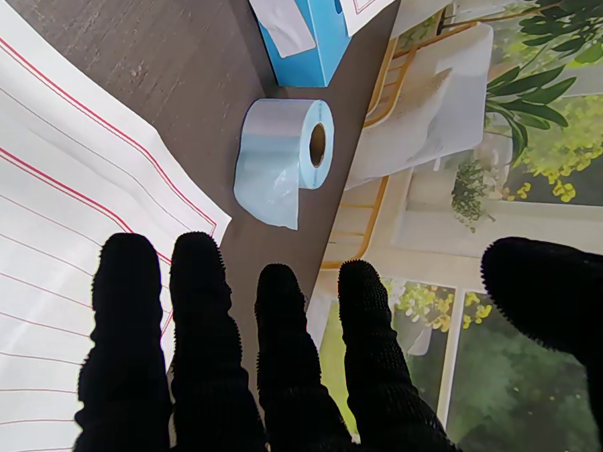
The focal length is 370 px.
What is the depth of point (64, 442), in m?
0.224
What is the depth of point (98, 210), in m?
0.219
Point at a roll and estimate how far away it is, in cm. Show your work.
Location: (284, 149)
Endpoints: (273, 225), (294, 99)
Span in the image = sqrt((294 - 273)^2 + (225 - 99)^2) = 128 px
Real span: about 12.1 cm
Depth = focal length * real span / span in the image = 370 * 12.1 / 128 = 35.0 cm
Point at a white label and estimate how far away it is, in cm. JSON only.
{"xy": [284, 22], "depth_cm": 33.8}
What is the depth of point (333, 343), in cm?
53.1
